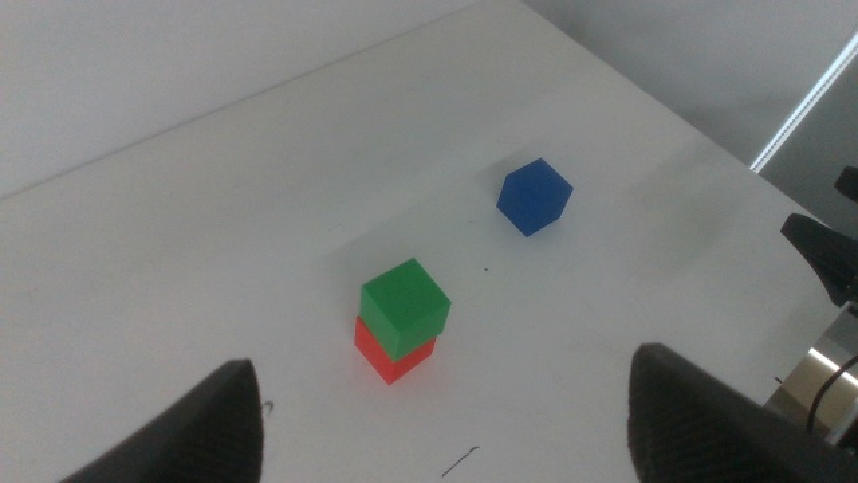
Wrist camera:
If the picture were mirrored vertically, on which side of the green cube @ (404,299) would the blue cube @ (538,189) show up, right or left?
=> right
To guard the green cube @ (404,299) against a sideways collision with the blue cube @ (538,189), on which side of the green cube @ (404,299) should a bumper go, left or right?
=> right
